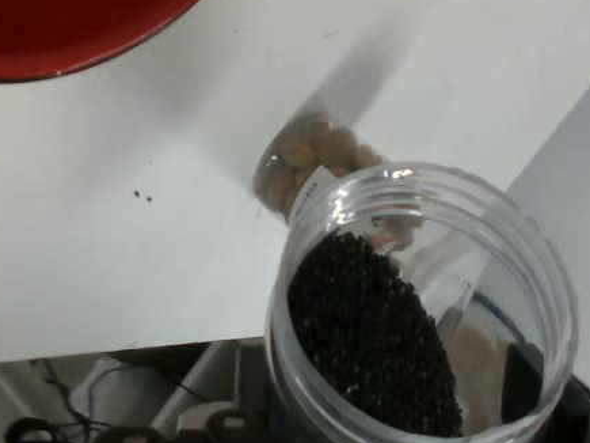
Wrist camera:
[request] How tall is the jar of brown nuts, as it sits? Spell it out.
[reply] four centimetres
